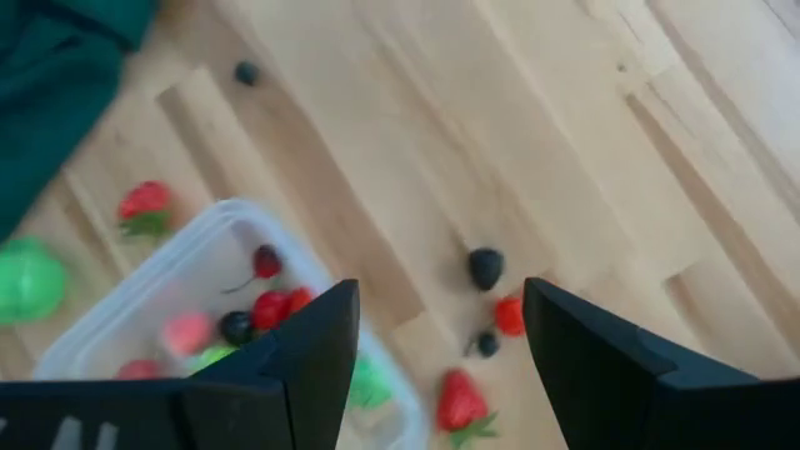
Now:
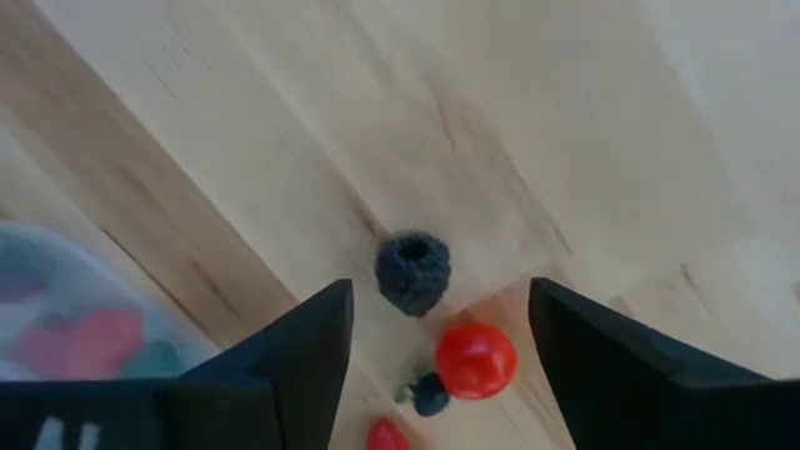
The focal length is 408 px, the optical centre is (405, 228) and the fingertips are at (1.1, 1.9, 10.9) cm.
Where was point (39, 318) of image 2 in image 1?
[265, 293]
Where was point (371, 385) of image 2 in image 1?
[449, 346]
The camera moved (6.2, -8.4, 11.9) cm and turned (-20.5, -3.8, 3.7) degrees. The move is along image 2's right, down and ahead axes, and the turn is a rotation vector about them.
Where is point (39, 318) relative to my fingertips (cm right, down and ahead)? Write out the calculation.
Match in image 1: (265, 293)
Lens distortion: small
Without the rotation = (265, 293) rotated by (20.5, 3.8, -3.7) degrees = (294, 154)
Shift in x = 294 - 39 = 255 px
Pixels from centre = 294 - 405 = -111 px
Depth = (focal length * move right - pixels from centre * move ahead) / shift = (408 * 6.2 - (-111) * 11.9) / 255 = (2529.6 - (-1320.9)) / 255 = 3850.5 / 255 = 15.1 cm
Right of the camera ~ -13.8 cm
Down from the camera ~ 3.4 cm
Offset = (right, down, depth) - fingertips = (-13.8, 3.4, 15.1) - (1.1, 1.9, 10.9) = (-14.9, 1.5, 4.2) cm
Between the fingers? no
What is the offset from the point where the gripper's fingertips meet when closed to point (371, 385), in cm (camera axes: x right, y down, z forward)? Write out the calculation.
Match in image 1: (449, 346)
Lens distortion: small
Without the rotation = (449, 346) rotated by (20.5, 3.8, -3.7) degrees = (477, 193)
Shift in y = 193 - 385 = -192 px
Pixels from centre = 193 - 228 = -35 px
Depth = (focal length * move down - pixels from centre * move ahead) / shift = (408 * (-8.4) - (-35) * 11.9) / (-192) = (-3427.2 - (-416.5)) / (-192) = -3010.7 / (-192) = 15.7 cm
Right of the camera = (x - centre x) * depth / focal length = (371 - 405) * 15.7 / 408 = -1.3 cm
Down from the camera = (y - centre y) * depth / focal length = (385 - 228) * 15.7 / 408 = 6.0 cm
Offset = (right, down, depth) - fingertips = (-1.3, 6.0, 15.7) - (1.1, 1.9, 10.9) = (-2.4, 4.1, 4.8) cm
Between the fingers? no
